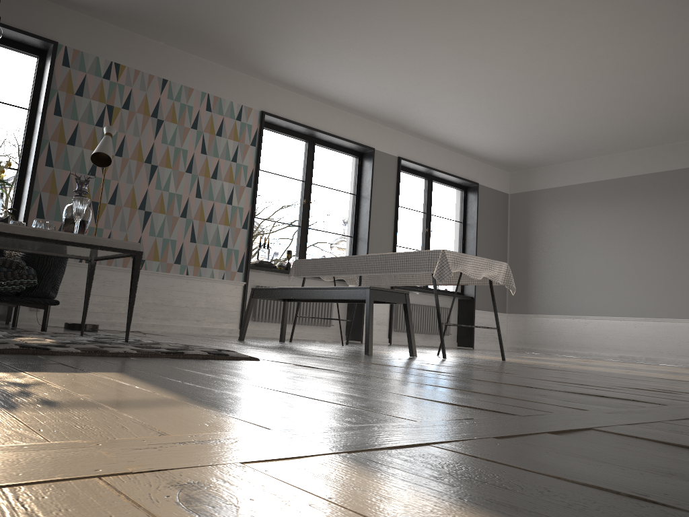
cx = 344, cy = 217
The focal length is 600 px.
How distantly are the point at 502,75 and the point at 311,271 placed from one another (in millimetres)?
3054

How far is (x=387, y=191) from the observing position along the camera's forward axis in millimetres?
8291

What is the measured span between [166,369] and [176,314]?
453 centimetres

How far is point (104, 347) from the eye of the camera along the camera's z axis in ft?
7.52

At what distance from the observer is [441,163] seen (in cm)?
911

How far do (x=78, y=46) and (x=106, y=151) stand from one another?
1636mm

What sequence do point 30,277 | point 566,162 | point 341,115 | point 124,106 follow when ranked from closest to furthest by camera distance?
point 30,277 < point 124,106 < point 341,115 < point 566,162

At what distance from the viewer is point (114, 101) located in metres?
5.93

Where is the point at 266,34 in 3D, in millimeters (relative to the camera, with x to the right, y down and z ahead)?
(-779, -1835, 5969)

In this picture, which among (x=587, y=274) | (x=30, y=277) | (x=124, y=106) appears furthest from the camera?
(x=587, y=274)

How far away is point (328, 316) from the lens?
764 cm

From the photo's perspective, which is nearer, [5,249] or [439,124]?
[5,249]

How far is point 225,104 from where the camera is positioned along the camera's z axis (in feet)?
22.1

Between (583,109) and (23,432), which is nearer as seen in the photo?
(23,432)

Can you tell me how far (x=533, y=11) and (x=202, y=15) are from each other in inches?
120

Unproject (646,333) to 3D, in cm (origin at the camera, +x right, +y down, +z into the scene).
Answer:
(410, 157, 808)

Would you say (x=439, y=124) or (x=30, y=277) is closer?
(x=30, y=277)

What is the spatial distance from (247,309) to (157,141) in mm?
2192

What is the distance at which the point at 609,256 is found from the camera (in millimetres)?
8654

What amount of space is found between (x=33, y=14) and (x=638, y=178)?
782 centimetres

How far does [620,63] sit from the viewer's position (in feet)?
19.8

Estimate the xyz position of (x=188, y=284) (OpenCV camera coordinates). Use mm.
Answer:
(-1636, 699, 6252)

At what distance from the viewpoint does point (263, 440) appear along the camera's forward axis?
31.7 inches
